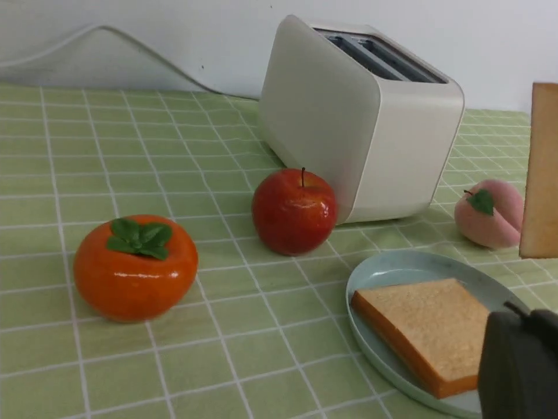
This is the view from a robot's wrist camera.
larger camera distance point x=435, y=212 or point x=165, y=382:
Point x=435, y=212.
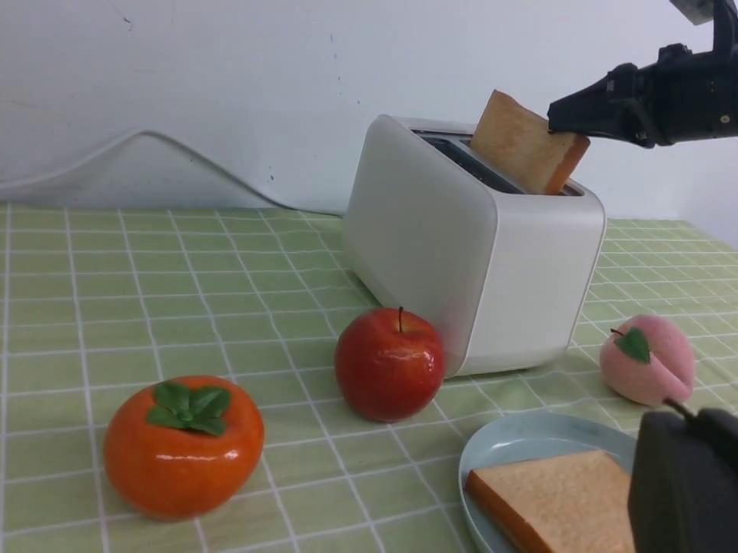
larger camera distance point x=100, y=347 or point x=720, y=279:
Point x=720, y=279.
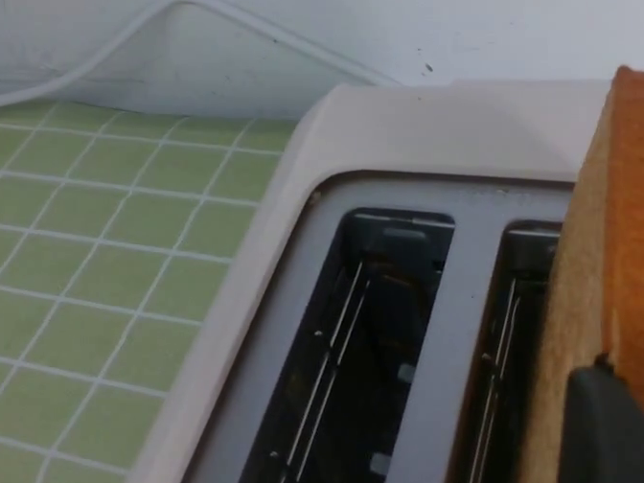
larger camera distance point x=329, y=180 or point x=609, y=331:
Point x=329, y=180.
